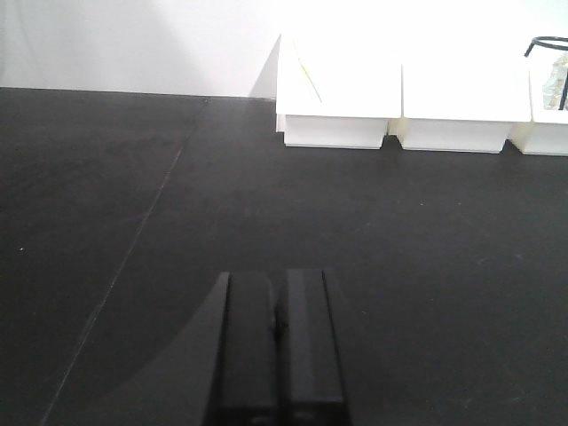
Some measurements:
Q: please estimate depth for the spot at pixel 417,35
Give it in cm.
A: 71.2 cm
Q: please estimate depth for the spot at pixel 24,281
Give it in cm.
A: 35.0 cm
Q: please estimate depth for the spot at pixel 298,67
Give it in cm.
A: 59.3 cm
Q: please estimate depth for the spot at pixel 288,55
Give it in cm.
A: 57.4 cm
Q: please estimate depth for the spot at pixel 189,308
Give it in cm.
A: 33.0 cm
Q: please estimate depth for the spot at pixel 422,277
Give it in cm.
A: 36.8 cm
Q: What distance is the spot at pixel 354,113 from the camera at, in cm?
A: 54.3 cm
